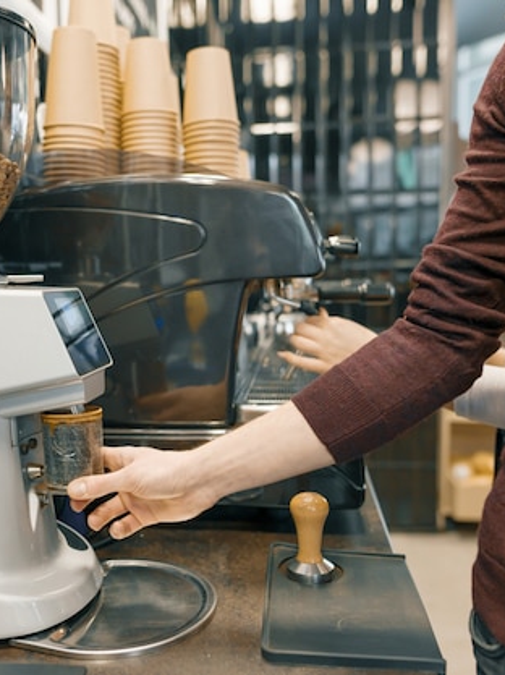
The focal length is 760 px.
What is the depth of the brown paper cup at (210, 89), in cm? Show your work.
Endpoints: (210, 46), (210, 120)
Real size ≈ 14.8 cm
Size in pixels = 120 − 46 = 74 px
Distance from the camera = focal length × real size / size in pixels = 760 × 14.8 / 74 = 152.0 cm
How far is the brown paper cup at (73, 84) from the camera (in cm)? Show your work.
Endpoints: (78, 27), (74, 125)
Real size ≈ 15.0 cm
Size in pixels = √((78 − 74)² + (125 − 27)²) = 98 px
Distance from the camera = focal length × real size / size in pixels = 760 × 15.0 / 98 = 116.3 cm
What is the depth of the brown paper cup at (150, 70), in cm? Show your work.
Endpoints: (150, 37), (150, 110)
Real size ≈ 12.9 cm
Size in pixels = 110 − 37 = 73 px
Distance from the camera = focal length × real size / size in pixels = 760 × 12.9 / 73 = 134.3 cm
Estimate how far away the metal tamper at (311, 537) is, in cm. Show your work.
Endpoints: (311, 491), (310, 584)
Real size ≈ 10.1 cm
Size in pixels = √((311 − 310)² + (584 − 491)²) = 93 px
Distance from the camera = focal length × real size / size in pixels = 760 × 10.1 / 93 = 82.5 cm
